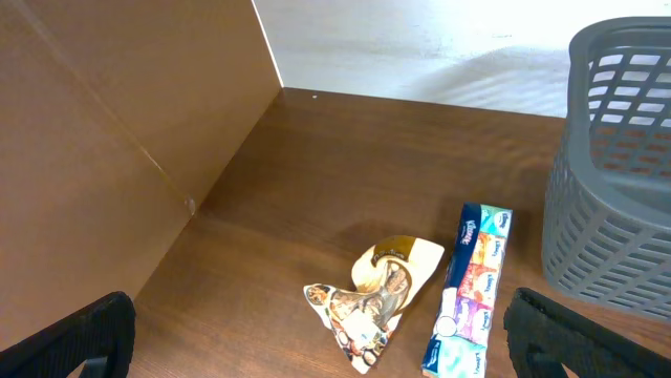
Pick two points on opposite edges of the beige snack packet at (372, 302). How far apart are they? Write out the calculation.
Physical size ≈ 20.0 cm
Endpoints: (332, 331), (441, 255)
Size in pixels = √((441 − 332)² + (331 − 255)²) = 133 px
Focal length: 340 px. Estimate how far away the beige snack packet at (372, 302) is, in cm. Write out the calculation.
Distance = focal length × physical size / size in pixels = 340 × 20.0 / 133 = 51.1 cm
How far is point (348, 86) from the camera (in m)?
0.846
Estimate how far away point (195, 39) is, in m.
0.638
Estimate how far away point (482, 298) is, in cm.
46.0
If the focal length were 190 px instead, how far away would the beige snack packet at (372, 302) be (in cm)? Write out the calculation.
Distance = focal length × physical size / size in pixels = 190 × 20.0 / 133 = 28.6 cm
